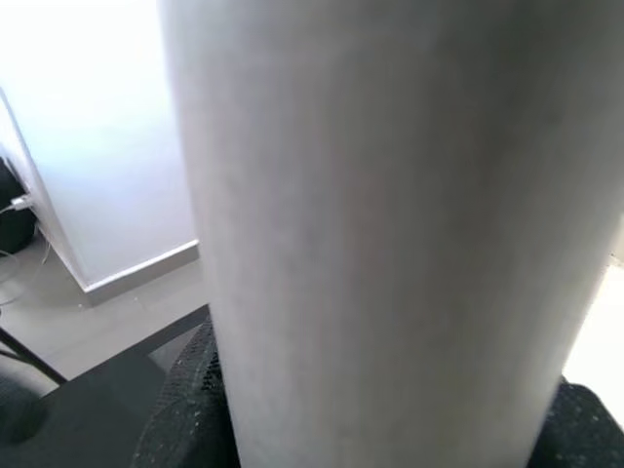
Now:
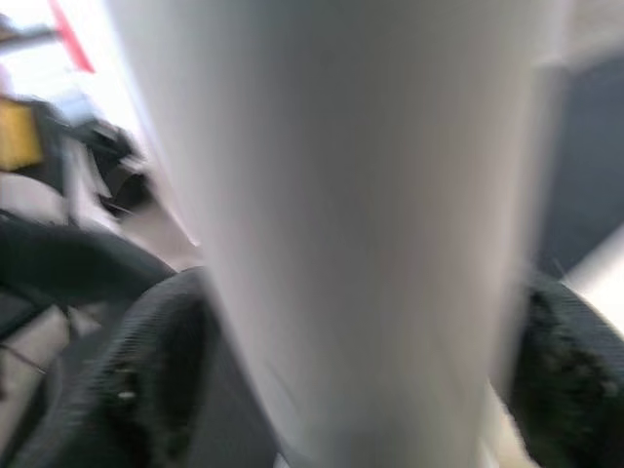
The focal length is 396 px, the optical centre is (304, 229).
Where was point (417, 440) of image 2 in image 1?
out of view
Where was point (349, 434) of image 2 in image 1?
out of view
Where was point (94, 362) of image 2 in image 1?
on the gripper
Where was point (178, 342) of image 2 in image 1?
on the gripper
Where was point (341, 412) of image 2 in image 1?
out of view
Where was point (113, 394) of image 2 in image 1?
on the gripper
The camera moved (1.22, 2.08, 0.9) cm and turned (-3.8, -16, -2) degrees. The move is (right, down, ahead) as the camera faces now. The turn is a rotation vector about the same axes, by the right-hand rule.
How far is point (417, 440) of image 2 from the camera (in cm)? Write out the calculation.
In image 1: out of view, so can't triangulate
Depth ≈ 6.5 cm
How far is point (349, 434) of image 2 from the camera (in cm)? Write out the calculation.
In image 1: out of view, so can't triangulate
Depth ≈ 6.2 cm
